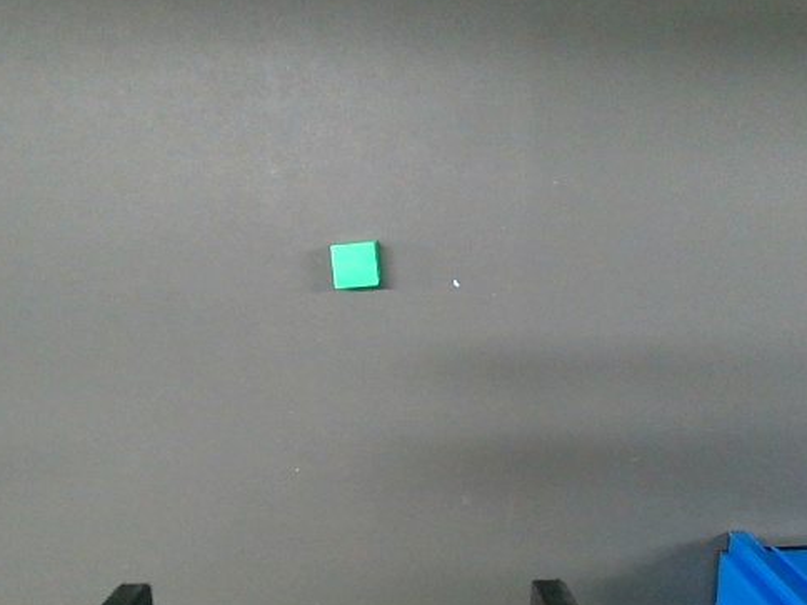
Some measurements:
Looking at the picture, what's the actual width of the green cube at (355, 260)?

3.9 cm

